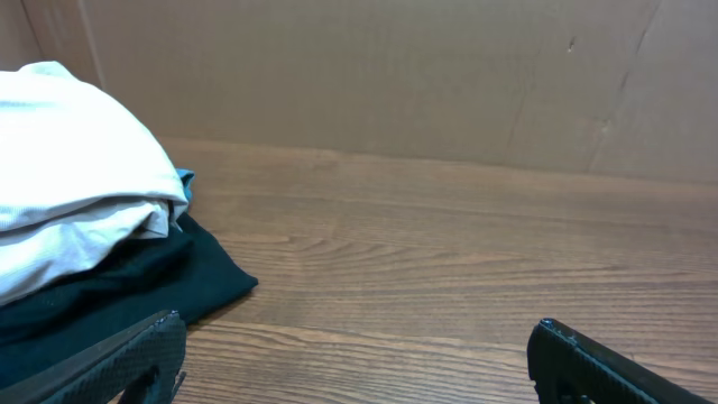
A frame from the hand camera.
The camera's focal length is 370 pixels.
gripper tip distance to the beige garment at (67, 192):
0.233 meters
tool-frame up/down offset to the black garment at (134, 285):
Down: 0.097 meters
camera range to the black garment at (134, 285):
0.263 meters
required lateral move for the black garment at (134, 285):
Left
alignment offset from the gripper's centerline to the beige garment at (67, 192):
Left: 0.186 meters; down: 0.023 meters
